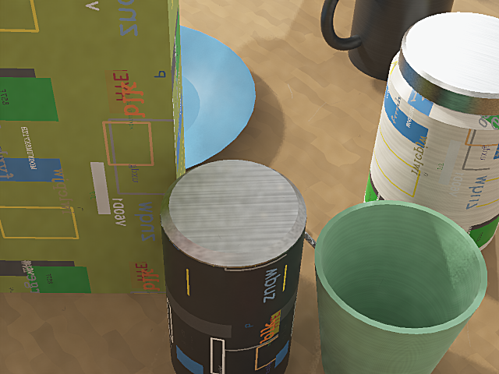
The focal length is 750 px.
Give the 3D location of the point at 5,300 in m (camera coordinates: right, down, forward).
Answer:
(-0.144, 0.067, 0.443)

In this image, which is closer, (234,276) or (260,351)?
(234,276)

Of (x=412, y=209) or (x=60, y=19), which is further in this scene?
(x=412, y=209)

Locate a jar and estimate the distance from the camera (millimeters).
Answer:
[443, 123], 397 millimeters

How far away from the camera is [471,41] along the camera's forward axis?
1.364ft

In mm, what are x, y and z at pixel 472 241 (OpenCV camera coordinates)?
(110, 27, 370)

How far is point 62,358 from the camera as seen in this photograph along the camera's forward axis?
417 mm

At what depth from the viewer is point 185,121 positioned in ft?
1.834

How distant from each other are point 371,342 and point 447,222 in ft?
0.253

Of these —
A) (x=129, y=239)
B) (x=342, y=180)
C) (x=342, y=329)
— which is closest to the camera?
(x=342, y=329)

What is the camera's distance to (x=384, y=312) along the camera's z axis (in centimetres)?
43.2

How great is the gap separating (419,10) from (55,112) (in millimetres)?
318

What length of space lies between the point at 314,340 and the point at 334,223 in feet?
0.290

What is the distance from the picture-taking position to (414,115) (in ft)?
1.335

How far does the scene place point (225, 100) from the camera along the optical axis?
567 millimetres

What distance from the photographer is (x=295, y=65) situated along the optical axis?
621 millimetres

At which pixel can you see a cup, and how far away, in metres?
(394, 287), 0.420 metres

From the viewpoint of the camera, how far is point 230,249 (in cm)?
31.7

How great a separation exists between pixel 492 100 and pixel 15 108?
0.235 m
